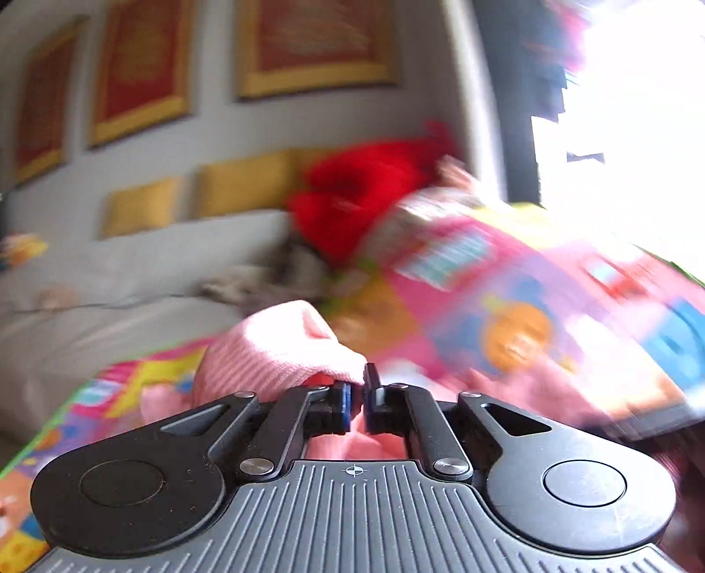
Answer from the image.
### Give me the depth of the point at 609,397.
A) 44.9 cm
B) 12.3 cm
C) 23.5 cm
C) 23.5 cm

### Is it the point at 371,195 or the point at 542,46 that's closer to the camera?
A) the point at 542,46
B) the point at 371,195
B) the point at 371,195

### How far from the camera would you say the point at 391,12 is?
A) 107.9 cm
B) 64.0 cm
A) 107.9 cm

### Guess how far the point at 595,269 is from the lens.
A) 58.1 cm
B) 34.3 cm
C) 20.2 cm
B) 34.3 cm

